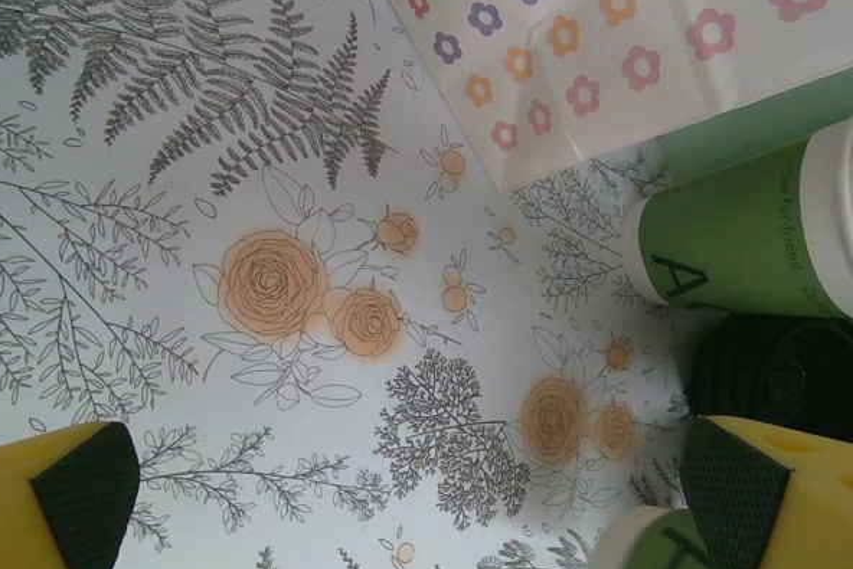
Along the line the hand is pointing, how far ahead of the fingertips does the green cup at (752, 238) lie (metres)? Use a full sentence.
Measured along the approach axis, the fingertips are short of the green cup at (752, 238) by 0.141 metres.
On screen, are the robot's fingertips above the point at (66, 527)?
Yes.
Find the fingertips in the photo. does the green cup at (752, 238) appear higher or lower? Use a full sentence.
In the photo, the green cup at (752, 238) appears higher than the fingertips.
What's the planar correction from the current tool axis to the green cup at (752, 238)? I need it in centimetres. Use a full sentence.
The alignment correction needed for the green cup at (752, 238) in the gripper's own frame is 14.6 centimetres to the right and 2.9 centimetres down.
